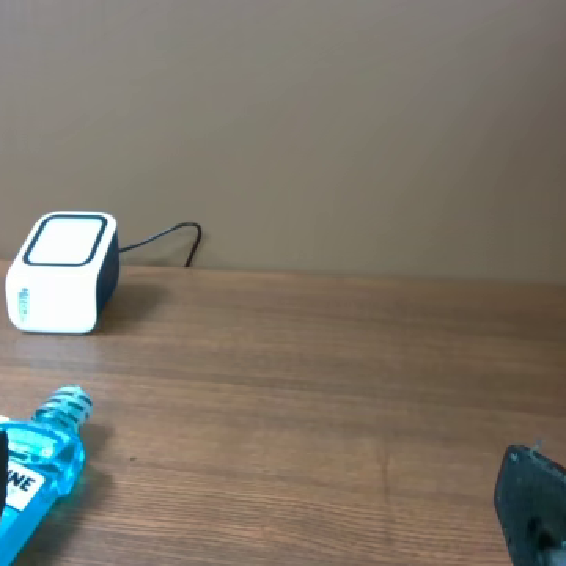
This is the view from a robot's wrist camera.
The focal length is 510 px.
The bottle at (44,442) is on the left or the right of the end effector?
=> left
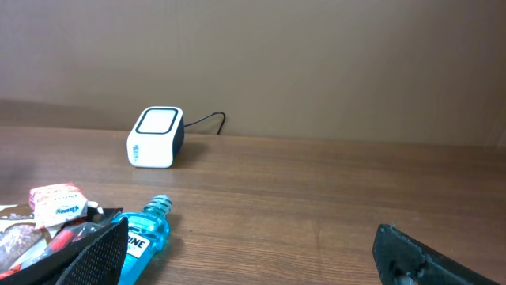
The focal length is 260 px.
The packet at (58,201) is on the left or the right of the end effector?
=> left
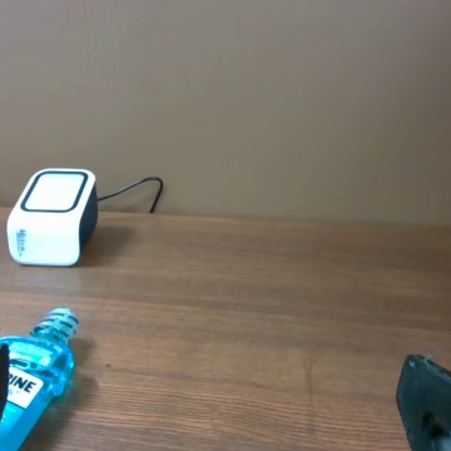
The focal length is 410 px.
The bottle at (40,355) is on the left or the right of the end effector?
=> left
